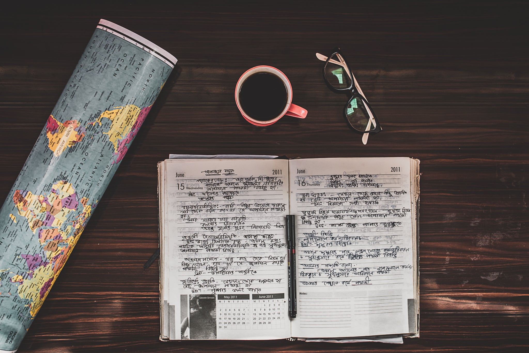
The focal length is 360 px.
[request] How far from the journal page at (353, 246) is the coffee mug at (265, 96)?
A: 233 mm
B: 165 mm
[reply] A
[request] Does the coffee mug at (265, 96) measure wider than 40 mm across?
A: No
B: Yes
[reply] B
[request] Let me know whether the red coffee mug at (288, 107) exceeds 50 mm in width.
A: No
B: Yes
[reply] B
[request] Is the journal page at (353, 246) small enough across to fit a 400 mm opening?
A: Yes
B: No
[reply] A
